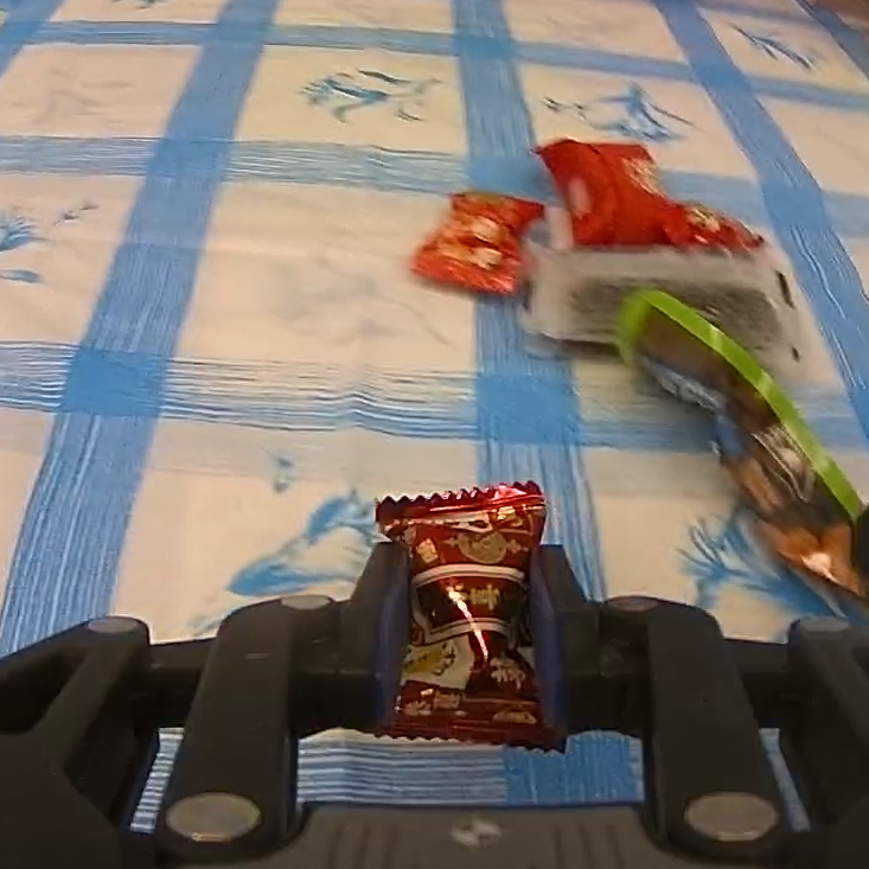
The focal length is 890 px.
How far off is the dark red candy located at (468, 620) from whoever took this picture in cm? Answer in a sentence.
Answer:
The scene depth at the dark red candy located at (468, 620) is 14.6 centimeters.
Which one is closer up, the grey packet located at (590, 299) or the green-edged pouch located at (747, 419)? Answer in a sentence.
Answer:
Of the grey packet located at (590, 299) and the green-edged pouch located at (747, 419), the lower depth value goes to the green-edged pouch.
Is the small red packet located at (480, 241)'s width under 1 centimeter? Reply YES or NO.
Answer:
NO
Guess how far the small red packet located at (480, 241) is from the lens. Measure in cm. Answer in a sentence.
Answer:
The image puts the small red packet located at (480, 241) at a depth of 28.2 centimeters.
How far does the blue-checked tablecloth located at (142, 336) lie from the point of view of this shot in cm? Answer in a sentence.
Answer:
The scene depth at the blue-checked tablecloth located at (142, 336) is 25.1 centimeters.
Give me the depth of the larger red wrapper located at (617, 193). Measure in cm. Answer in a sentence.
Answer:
The larger red wrapper located at (617, 193) is at a depth of 29.7 centimeters.
